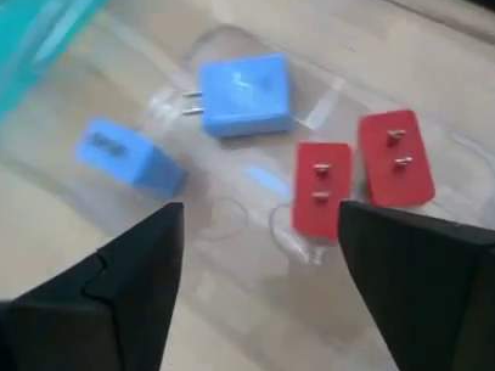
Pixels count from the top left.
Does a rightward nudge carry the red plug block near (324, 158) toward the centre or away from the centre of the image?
Away from the centre

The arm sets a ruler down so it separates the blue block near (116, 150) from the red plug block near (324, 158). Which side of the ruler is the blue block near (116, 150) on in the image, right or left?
Left

